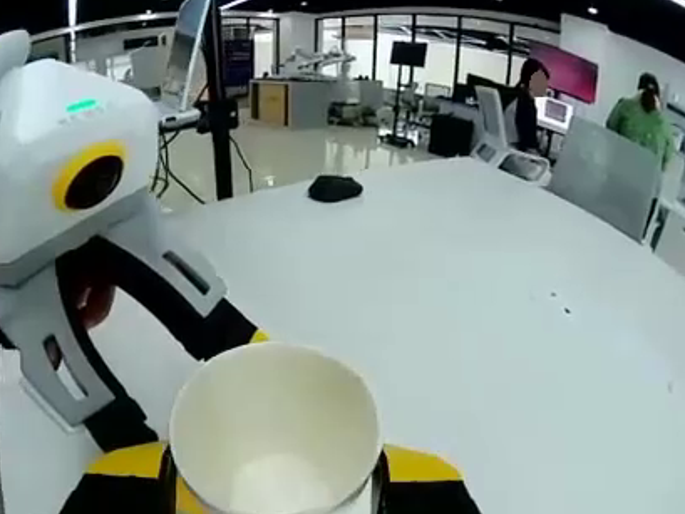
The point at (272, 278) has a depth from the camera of 39 cm.
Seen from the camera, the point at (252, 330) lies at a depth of 16 cm.
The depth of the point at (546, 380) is 30 cm.
